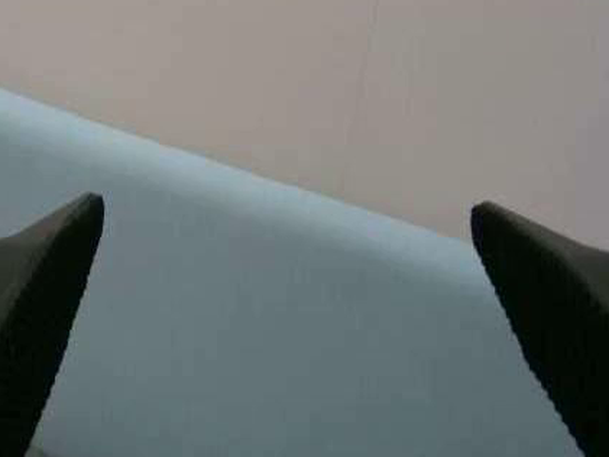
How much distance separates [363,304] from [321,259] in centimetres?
5.7

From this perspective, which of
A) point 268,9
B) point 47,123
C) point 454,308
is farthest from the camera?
point 268,9

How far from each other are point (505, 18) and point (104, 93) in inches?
24.21

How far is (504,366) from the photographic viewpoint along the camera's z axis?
1.744 ft

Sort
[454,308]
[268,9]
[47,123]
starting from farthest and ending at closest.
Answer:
[268,9] → [454,308] → [47,123]

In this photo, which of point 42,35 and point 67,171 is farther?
point 42,35

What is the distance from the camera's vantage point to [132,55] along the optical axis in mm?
699

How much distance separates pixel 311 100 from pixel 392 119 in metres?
0.12

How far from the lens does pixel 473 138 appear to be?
2.456 feet

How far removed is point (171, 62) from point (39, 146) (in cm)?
35.5

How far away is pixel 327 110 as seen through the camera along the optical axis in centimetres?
73.0

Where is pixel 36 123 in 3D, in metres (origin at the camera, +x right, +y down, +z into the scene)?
(-0.221, -0.065, 0.362)

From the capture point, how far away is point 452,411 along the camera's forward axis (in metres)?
0.53

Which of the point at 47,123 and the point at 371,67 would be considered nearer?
the point at 47,123

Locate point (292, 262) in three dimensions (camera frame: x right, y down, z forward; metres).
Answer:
(-0.014, 0.027, 0.495)

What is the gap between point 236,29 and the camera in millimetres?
706

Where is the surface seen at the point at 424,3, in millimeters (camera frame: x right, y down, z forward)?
(175, -251, 717)

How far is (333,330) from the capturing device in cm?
51.2

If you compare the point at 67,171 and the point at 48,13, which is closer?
the point at 67,171

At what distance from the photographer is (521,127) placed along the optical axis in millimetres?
745

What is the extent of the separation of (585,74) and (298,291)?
0.52 metres

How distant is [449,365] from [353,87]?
0.35 metres

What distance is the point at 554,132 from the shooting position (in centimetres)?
74.7
